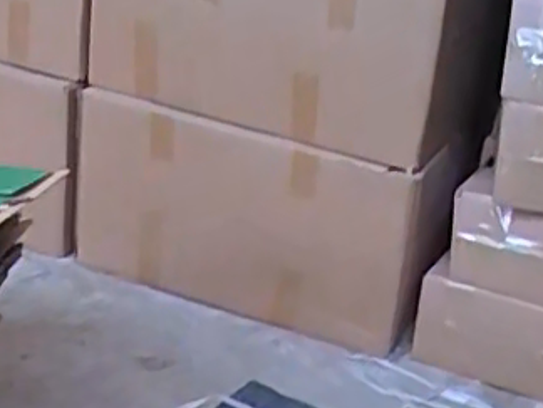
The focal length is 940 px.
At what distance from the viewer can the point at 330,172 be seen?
1475mm

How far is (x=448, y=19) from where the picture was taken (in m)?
1.297

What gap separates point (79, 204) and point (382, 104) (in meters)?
0.656

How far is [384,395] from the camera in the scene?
4.686 ft

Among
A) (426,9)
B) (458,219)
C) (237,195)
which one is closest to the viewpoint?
(426,9)

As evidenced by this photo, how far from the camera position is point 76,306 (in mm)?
1625

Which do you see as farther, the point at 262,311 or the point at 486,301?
the point at 262,311

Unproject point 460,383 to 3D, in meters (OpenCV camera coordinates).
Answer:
(0.299, 0.285, 1.478)

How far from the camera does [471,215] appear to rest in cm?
143.0

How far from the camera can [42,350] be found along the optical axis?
1439 millimetres

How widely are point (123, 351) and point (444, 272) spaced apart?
521 millimetres

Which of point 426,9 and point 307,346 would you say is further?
point 307,346

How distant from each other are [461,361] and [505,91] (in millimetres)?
453

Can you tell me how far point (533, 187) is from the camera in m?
1.374

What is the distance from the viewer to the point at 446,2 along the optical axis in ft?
4.251

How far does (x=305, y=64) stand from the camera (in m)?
1.388

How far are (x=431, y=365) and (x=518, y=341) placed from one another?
155 millimetres

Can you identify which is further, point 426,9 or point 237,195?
point 237,195

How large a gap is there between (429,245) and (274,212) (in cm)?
26.6

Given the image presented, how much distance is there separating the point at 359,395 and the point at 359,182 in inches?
12.86

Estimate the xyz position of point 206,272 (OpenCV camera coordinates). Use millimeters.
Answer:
(-113, 121, 1674)

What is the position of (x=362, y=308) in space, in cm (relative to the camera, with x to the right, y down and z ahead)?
(15.3, 17.4, 156.6)

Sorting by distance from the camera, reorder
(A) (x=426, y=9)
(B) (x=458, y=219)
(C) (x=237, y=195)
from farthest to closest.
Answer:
1. (C) (x=237, y=195)
2. (B) (x=458, y=219)
3. (A) (x=426, y=9)
